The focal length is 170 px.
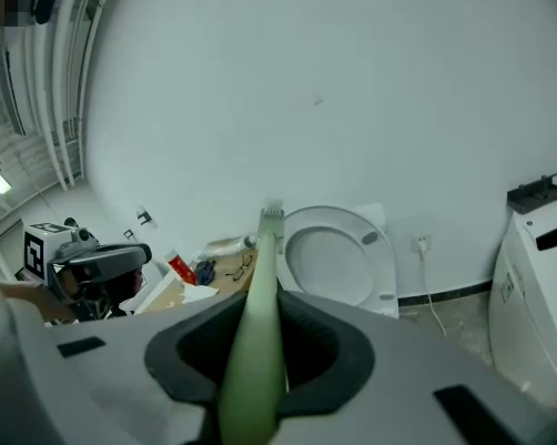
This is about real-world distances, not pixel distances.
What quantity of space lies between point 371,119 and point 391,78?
0.442 feet

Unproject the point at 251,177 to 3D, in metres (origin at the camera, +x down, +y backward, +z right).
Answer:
(-0.193, -0.684, -0.115)

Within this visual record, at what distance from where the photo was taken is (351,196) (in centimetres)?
57.5

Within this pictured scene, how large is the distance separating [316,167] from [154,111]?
91.1 centimetres

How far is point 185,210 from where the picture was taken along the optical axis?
1010 mm

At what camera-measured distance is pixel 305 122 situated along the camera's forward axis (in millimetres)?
487

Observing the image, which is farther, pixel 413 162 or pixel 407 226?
pixel 407 226

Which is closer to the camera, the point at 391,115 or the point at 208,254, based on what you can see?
the point at 391,115

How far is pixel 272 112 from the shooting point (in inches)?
19.77

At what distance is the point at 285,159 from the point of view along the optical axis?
584 mm

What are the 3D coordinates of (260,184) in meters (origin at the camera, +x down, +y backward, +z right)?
(-0.159, -0.688, -0.077)

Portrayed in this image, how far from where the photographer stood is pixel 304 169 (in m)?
0.581

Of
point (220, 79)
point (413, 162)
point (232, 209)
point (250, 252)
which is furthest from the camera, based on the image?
point (232, 209)

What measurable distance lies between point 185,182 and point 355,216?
0.897m

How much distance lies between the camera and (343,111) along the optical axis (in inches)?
16.88

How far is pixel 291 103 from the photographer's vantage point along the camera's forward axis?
0.465m

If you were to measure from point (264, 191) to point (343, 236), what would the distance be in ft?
1.312

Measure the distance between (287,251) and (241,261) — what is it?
0.289 meters

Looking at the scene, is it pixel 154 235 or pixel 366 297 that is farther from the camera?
pixel 154 235

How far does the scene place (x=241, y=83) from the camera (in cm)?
47.1

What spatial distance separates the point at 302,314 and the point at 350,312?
0.94 inches

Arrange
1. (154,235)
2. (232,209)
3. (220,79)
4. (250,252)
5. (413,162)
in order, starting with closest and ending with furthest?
(413,162) < (220,79) < (250,252) < (232,209) < (154,235)

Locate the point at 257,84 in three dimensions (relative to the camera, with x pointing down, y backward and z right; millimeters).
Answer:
(-468, -459, -63)
